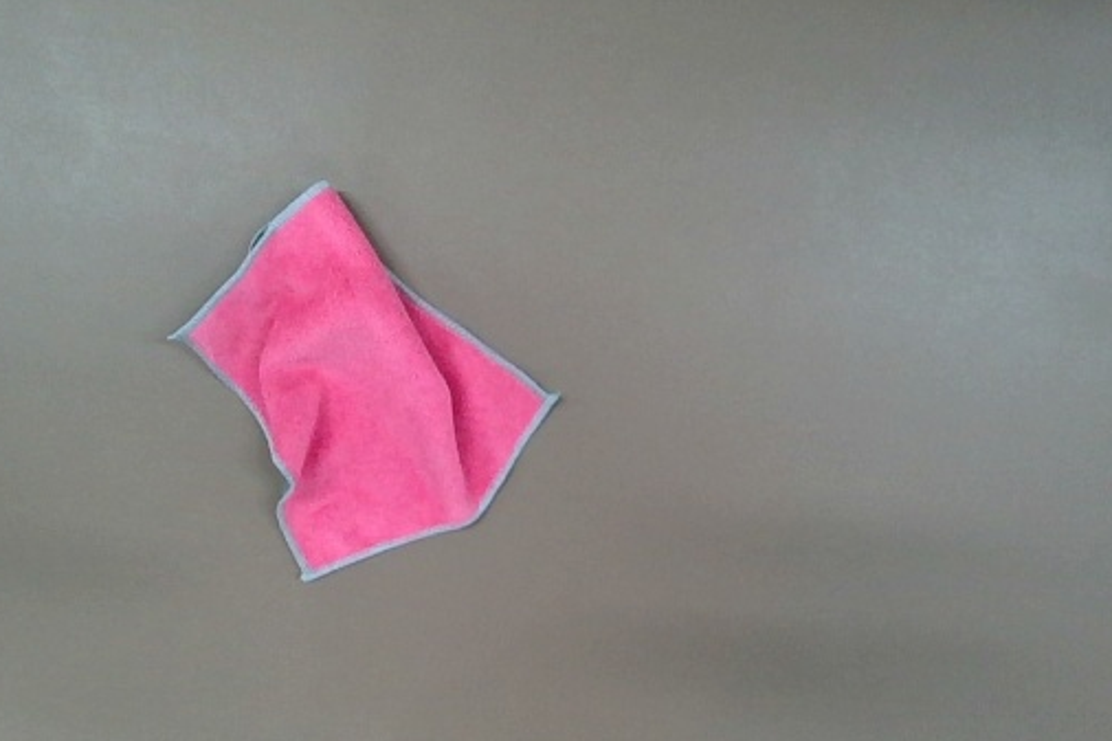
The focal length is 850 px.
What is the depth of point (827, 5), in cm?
52.5
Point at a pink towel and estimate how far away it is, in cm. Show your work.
Location: (396, 423)
Edges: (218, 292), (468, 523)
Size in the image = √((468 - 218)² + (523 - 292)²) = 340 px
Real size ≈ 22.4 cm
Distance = focal length · real size / size in the image = 850 · 22.4 / 340 = 56.0 cm
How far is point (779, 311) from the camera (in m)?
0.565
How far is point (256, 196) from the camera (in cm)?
54.8
